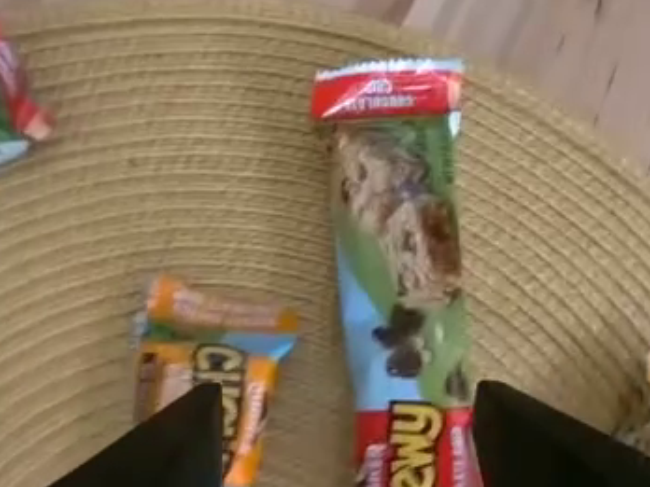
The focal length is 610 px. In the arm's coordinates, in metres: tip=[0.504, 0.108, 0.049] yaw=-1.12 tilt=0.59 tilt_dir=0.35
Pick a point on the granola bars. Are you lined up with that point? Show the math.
Granola bars: at (404, 338)
Spot straight below the gripper: (316, 415)
Error right in the image: about 0.019 m
Error up in the image: about 0.019 m
Image right, in the arm's axes = (cos(yaw), sin(yaw)) = (cos(-1.12), sin(-1.12)) = (0.436, -0.900)
Image up, in the arm's axes = (-sin(yaw), cos(yaw)) = (0.900, 0.436)
Move = error right * image right + error up * image up = 0.019 * (0.436, -0.900) + 0.019 * (0.900, 0.436) = (0.025, -0.009) m
New position = tip + move = (0.504, 0.108) + (0.025, -0.009) = (0.529, 0.099) m
Distance to move = sqrt(0.025^2 + (-0.009)^2) = 0.027 m
Lined up (within 0.02 m)? 0.027 >= 0.02, so no
